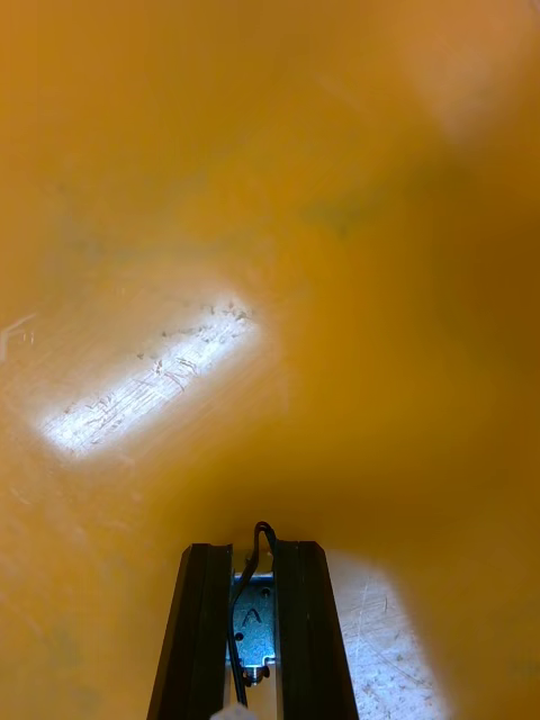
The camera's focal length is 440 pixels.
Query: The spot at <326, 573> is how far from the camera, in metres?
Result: about 0.089 m
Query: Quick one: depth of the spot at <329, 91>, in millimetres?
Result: about 91 mm
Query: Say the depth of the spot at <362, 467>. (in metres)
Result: about 0.100 m
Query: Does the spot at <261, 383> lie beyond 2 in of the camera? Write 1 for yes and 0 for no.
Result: 1
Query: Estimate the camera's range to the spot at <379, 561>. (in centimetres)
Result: about 10.2 cm
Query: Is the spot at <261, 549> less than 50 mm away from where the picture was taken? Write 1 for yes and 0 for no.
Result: 0
